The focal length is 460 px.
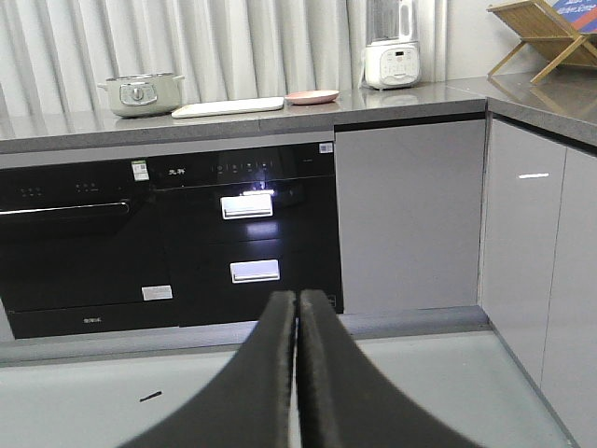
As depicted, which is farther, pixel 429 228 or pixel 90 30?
pixel 90 30

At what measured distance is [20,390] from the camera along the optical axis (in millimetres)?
1587

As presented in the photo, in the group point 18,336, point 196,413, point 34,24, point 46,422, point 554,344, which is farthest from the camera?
point 34,24

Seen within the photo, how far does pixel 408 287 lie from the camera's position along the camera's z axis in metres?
1.621

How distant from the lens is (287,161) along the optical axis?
1.461 metres

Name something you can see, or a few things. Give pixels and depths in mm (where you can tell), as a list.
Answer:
- side counter [549,104]
- tray [229,107]: 1635 mm

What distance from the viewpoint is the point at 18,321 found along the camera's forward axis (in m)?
1.649

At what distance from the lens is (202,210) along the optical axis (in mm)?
1517

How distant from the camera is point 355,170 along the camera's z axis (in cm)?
146.7

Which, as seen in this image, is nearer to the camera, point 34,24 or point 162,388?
point 162,388

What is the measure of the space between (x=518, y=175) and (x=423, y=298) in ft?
1.912

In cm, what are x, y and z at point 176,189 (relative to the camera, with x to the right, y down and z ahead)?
(-38.9, -6.3, 149.1)

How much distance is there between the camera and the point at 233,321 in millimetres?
1672

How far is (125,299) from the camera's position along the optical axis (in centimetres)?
162.7

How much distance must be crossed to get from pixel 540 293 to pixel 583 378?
227mm

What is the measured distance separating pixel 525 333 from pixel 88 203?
4.479ft

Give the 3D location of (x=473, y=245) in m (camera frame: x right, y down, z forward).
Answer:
(0.588, 0.122, 1.564)

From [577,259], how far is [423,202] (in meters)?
0.569
